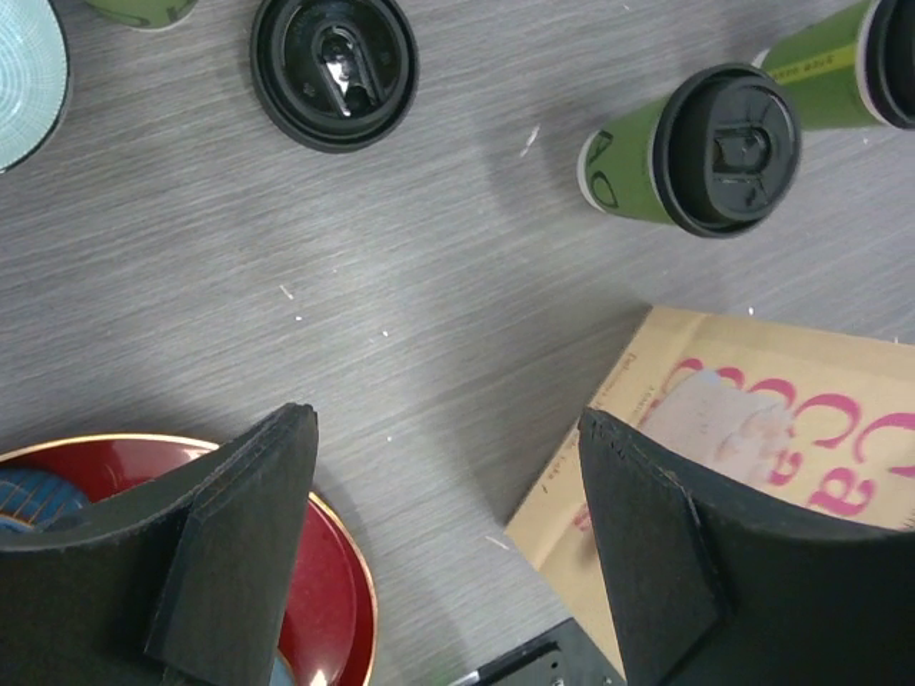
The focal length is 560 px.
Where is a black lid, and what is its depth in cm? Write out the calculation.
Location: (735, 135)
Endpoints: (727, 70), (739, 232)
Size in pixels = √((739 - 727)² + (232 - 70)²) = 162 px
Real size ≈ 8.4 cm
Distance = focal length · real size / size in pixels = 560 · 8.4 / 162 = 29.0 cm
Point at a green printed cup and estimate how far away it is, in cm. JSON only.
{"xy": [145, 20], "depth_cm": 26.5}
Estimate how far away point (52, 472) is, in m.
0.30
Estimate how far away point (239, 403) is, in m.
0.35
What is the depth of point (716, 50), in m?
0.40
